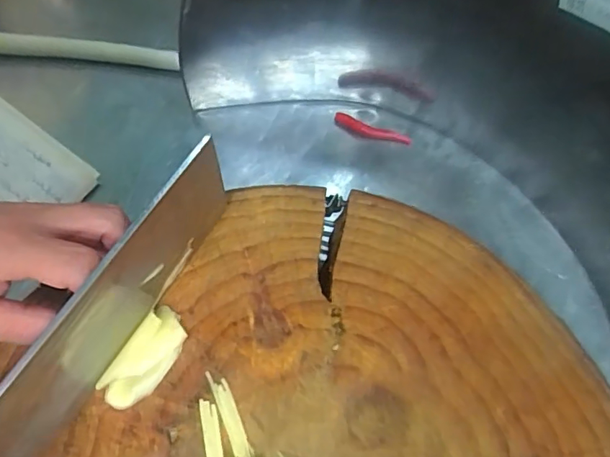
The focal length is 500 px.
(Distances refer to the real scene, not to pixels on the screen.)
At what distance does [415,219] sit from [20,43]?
1.547 ft

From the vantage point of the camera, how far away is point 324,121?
0.510 meters

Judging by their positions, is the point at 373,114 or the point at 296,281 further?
the point at 373,114

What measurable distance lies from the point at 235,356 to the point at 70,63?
1.340 ft

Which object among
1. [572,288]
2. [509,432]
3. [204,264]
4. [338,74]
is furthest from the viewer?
[338,74]

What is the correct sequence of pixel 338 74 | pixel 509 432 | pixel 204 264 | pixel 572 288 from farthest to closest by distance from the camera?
1. pixel 338 74
2. pixel 572 288
3. pixel 204 264
4. pixel 509 432

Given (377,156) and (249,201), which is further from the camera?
(377,156)

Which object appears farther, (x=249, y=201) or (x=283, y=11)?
(x=283, y=11)

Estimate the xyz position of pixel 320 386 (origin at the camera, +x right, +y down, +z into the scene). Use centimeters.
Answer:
(1.0, 9.4, 30.2)

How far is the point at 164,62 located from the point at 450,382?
0.418m

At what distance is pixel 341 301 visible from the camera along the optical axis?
12.58 inches

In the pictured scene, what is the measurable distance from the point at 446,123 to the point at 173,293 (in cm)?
32.0

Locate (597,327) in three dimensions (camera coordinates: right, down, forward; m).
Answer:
(0.247, 0.084, 0.429)

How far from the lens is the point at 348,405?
0.298 m

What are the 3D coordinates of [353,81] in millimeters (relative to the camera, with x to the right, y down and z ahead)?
(50, -151, 511)

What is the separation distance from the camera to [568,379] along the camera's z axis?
0.963ft

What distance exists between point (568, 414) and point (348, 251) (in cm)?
15.6

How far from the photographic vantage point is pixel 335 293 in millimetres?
322

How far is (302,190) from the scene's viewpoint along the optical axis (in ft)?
1.131

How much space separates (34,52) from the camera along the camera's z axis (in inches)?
21.35

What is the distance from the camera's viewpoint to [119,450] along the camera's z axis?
0.293 metres

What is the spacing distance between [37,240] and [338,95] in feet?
1.101

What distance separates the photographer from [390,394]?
298mm
